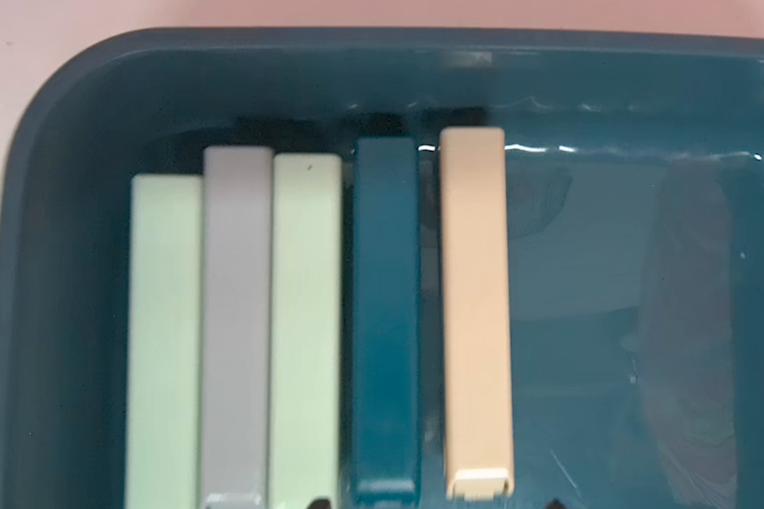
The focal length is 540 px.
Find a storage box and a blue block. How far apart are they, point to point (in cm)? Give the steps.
Storage box: pixel (491, 41), depth ~ 19.4 cm
Blue block: pixel (386, 322), depth ~ 22.1 cm
Difference in the image plane ~ 10.7 cm
Depth difference = 22.1 - 19.4 = 2.7 cm
Straight-line distance = sqrt(difference in the image plane**2 + depth difference**2) = sqrt(10.7**2 + 2.7**2) = 11.0 cm
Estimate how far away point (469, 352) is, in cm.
22.0
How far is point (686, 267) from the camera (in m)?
0.260
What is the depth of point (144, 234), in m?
0.216
